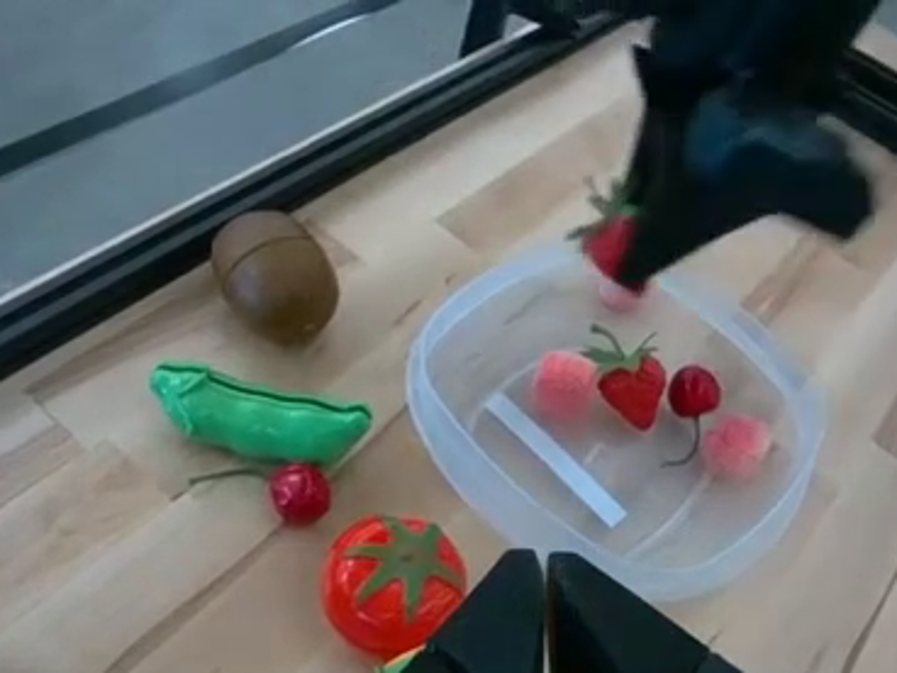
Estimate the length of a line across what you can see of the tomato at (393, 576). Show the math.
Real span ≈ 5.1 cm
Opposite edges: (343, 635), (437, 526)
Apparent span = √((437 − 343)² + (635 − 526)²) = 144 px
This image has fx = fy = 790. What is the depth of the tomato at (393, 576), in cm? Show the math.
Distance = focal length × real span / apparent span = 790 × 5.1 / 144 = 28.0 cm
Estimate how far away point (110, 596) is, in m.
0.299
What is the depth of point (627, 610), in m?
0.085
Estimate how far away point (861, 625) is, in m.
0.357
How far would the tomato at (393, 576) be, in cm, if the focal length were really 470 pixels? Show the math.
Distance = focal length × real span / apparent span = 470 × 5.1 / 144 = 16.6 cm
